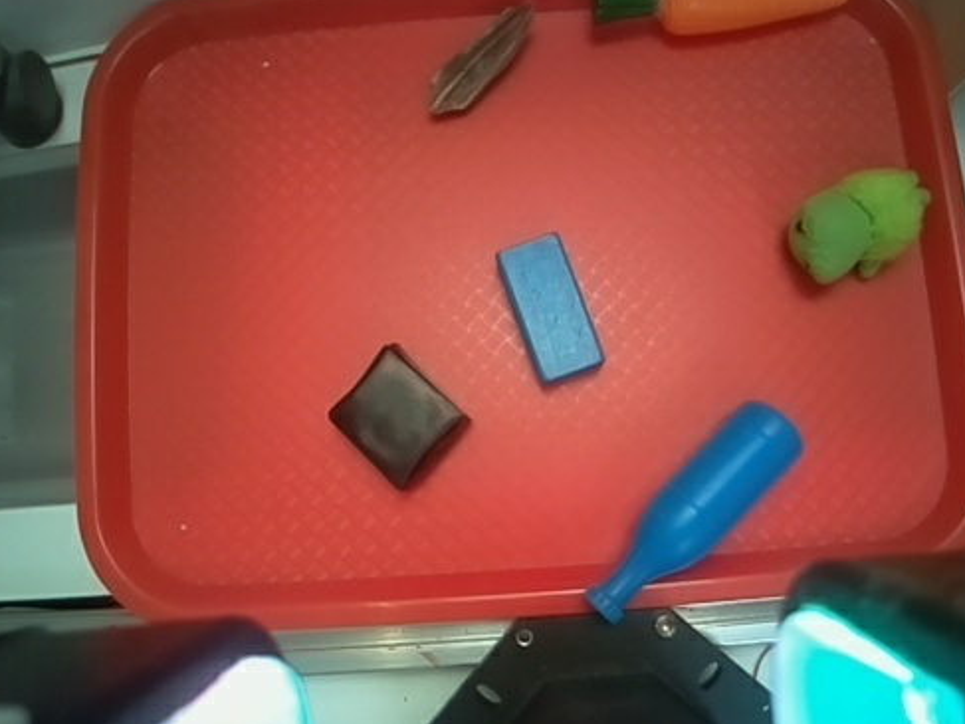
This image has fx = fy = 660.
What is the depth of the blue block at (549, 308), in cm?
32.8
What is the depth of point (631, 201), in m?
0.337
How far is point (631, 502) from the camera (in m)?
0.323
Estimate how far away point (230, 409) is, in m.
0.327
